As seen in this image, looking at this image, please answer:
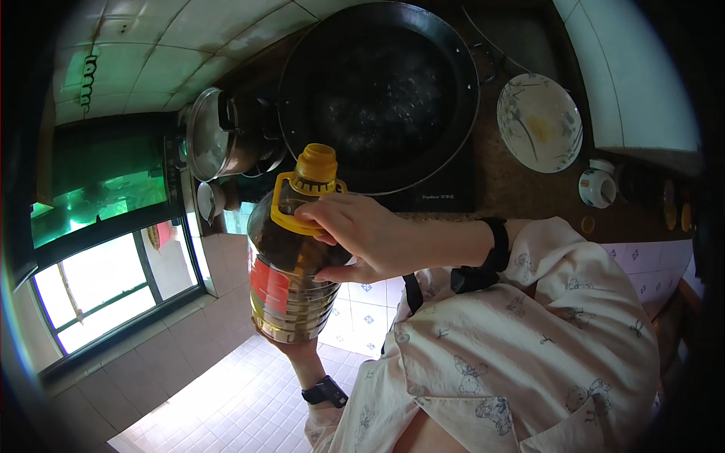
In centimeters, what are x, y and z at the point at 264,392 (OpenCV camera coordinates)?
(-71.3, 130.3, 133.8)

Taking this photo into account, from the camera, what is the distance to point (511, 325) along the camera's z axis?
16.7 cm

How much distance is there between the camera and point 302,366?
0.39 meters

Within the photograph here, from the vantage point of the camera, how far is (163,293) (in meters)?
1.43

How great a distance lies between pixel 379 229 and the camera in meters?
0.21

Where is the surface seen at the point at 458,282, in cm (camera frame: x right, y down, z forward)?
(13.4, 7.6, 28.0)

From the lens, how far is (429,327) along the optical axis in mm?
267

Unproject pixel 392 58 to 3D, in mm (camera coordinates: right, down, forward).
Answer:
(65, -301, 338)

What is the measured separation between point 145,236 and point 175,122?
49.59 inches

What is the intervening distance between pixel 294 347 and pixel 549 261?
0.43 m

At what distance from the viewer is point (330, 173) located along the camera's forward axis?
0.863ft

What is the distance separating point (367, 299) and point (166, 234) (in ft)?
5.38

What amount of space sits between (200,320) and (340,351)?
51.87 inches

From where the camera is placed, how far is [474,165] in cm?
43.7

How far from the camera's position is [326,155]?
9.98 inches

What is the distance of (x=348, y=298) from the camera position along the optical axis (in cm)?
165.7

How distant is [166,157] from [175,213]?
0.25m

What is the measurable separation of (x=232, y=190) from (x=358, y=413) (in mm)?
844
